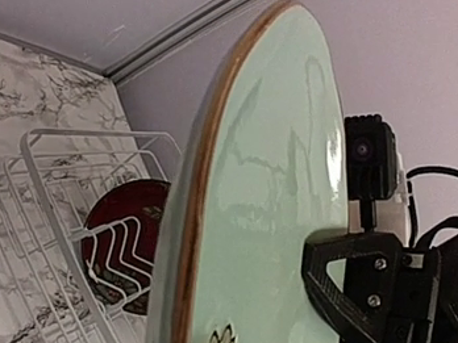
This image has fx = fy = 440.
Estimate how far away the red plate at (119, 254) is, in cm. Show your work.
Physical span ≈ 14.6 cm
Edge pixels: (109, 303), (131, 182)
Span in the image = √((131 − 109)² + (303 − 182)²) = 123 px
Depth = focal length × physical span / span in the image = 440 × 14.6 / 123 = 52.2 cm
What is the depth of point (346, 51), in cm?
70.2
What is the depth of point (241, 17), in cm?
76.2
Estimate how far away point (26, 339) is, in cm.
38.4
